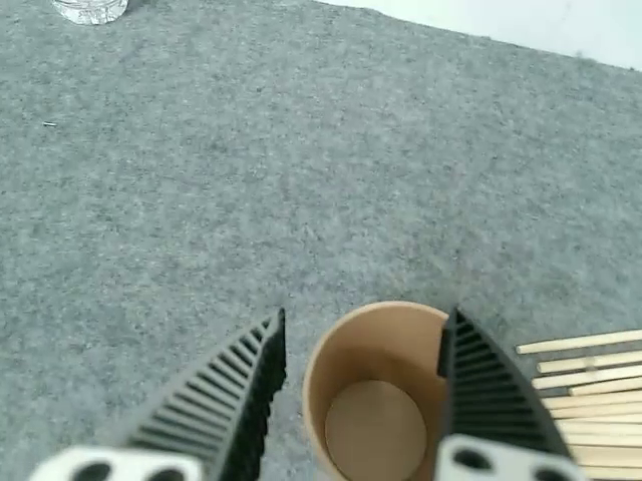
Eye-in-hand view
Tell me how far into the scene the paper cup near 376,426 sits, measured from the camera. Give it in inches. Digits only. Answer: 8.7
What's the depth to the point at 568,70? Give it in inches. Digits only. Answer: 12.3
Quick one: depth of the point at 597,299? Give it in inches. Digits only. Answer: 9.9
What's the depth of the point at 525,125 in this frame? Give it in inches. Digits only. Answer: 11.6
